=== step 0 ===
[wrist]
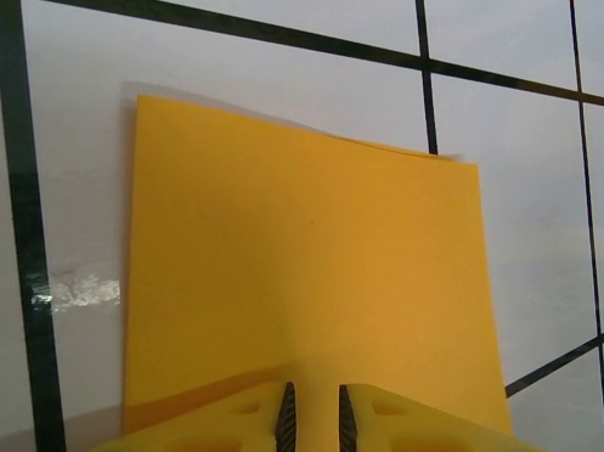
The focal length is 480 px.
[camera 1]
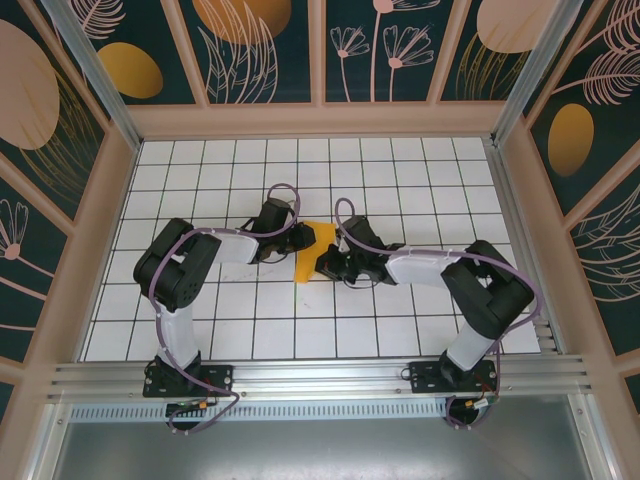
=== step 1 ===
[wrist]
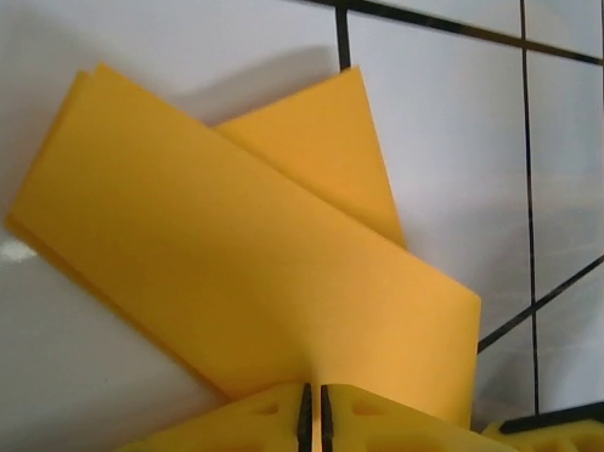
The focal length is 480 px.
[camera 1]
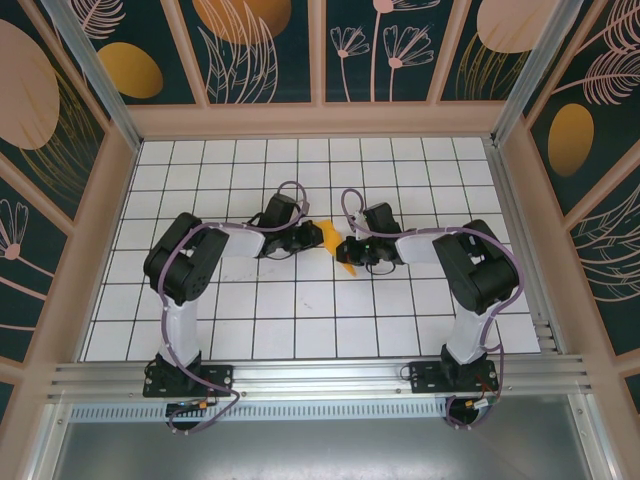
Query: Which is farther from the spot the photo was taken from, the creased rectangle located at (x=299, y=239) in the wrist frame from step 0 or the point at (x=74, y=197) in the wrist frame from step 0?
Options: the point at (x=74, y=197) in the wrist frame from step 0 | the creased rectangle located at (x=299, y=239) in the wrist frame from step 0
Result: the creased rectangle located at (x=299, y=239) in the wrist frame from step 0
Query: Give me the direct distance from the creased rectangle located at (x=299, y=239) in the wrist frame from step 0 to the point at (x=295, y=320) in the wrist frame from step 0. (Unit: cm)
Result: 1.7 cm.
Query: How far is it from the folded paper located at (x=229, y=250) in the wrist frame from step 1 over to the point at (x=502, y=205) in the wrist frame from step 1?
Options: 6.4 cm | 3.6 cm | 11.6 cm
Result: 11.6 cm
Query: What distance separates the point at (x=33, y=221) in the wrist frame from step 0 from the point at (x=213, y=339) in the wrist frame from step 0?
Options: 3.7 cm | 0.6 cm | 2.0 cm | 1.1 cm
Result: 3.7 cm
